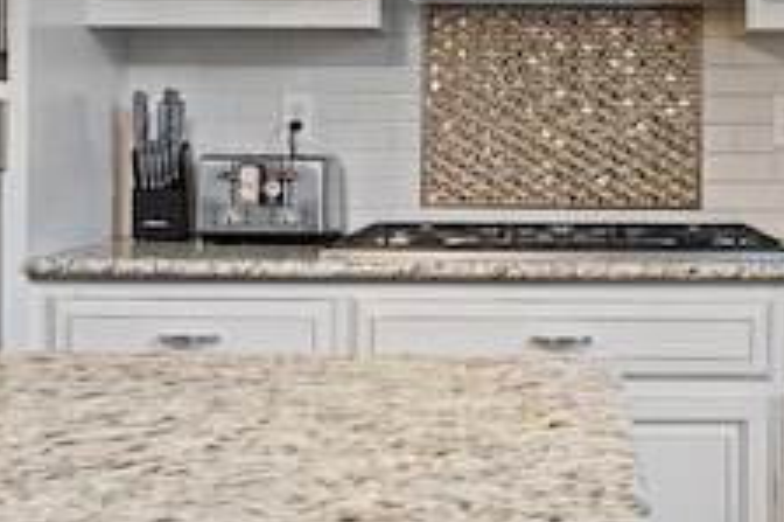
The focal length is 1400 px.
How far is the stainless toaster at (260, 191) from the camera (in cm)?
309.6
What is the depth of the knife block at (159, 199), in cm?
309.2
